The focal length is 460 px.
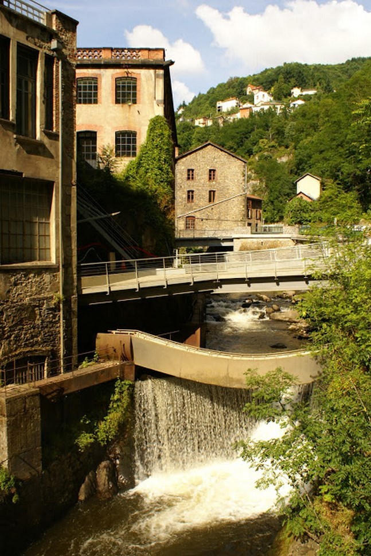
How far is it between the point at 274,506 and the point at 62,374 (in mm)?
7432

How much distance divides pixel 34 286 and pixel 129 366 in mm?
4092

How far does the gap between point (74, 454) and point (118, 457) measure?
181cm

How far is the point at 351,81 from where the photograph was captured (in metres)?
56.7

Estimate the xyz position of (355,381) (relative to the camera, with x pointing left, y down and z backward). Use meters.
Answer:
(-4.81, 2.93, -12.93)

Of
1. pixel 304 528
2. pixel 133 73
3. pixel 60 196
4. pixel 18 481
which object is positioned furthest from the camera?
pixel 133 73

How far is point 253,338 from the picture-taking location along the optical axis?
27.4 meters

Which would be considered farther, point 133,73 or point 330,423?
point 133,73

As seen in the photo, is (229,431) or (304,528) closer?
(304,528)

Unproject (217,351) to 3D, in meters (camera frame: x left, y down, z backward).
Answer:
(-1.12, 2.57, -15.96)

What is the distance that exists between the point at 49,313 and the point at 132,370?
331cm

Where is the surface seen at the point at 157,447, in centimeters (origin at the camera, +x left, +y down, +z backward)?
(96, 577, -1556)

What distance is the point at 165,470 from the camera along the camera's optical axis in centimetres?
1548

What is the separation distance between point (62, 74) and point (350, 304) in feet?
38.9

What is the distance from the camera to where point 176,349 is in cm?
1536

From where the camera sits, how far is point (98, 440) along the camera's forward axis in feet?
46.9

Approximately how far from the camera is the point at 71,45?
14875 millimetres

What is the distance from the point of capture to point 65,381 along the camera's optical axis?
1334 centimetres

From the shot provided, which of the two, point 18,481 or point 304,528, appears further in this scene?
point 18,481

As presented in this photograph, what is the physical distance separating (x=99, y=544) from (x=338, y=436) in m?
7.41

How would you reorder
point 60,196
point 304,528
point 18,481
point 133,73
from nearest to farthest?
point 304,528 → point 18,481 → point 60,196 → point 133,73

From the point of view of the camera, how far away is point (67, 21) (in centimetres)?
1469

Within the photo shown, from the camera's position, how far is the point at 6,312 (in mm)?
13359
